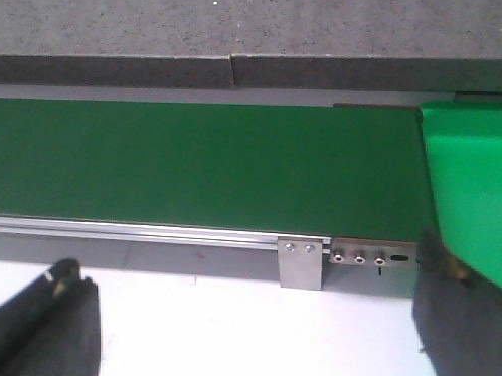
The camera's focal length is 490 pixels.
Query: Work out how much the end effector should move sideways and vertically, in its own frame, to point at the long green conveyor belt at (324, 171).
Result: 6.2 cm right; 8.4 cm down.
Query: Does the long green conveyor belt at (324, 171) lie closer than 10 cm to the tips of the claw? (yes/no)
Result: No.
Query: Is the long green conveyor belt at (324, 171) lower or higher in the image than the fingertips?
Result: Higher.
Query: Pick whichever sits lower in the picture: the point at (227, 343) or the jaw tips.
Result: The point at (227, 343).
